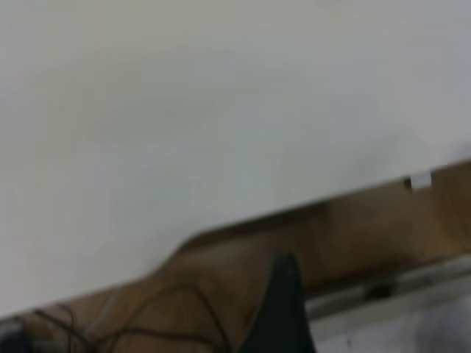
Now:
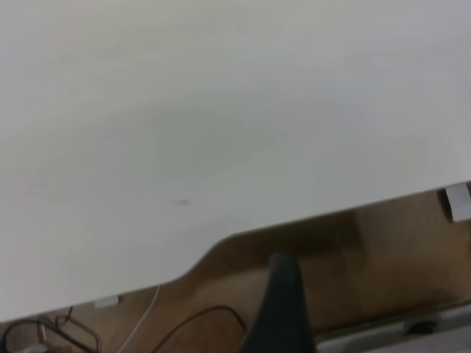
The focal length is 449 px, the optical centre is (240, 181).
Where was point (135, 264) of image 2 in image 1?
[105, 264]
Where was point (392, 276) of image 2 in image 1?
[355, 241]
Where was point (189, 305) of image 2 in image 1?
[161, 277]
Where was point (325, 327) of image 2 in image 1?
hidden
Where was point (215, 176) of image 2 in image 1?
[179, 175]
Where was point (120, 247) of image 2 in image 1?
[89, 248]
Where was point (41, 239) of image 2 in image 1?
[10, 243]
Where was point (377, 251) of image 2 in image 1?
[340, 218]
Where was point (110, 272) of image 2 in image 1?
[80, 272]
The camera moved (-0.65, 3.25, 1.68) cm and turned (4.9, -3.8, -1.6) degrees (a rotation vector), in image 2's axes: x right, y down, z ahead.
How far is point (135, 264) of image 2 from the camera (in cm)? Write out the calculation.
In image 1: (105, 264)
Lens distortion: small
Without the rotation = (105, 264) rotated by (-4.9, 3.8, 1.6) degrees = (132, 299)
Shift in y = 299 − 264 = 35 px
Pixels from centre = 299 − 181 = 118 px
Depth = (focal length × move down − pixels from centre × move ahead) / shift = (449 × 3.25 − 118 × 1.68) / 35 = (1459.25 − 198.24) / 35 = 1261.01 / 35 = 36.0 cm
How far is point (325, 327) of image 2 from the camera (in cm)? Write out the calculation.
In image 1: hidden, so can't triangulate
Depth by eye ≈ 114.0 cm
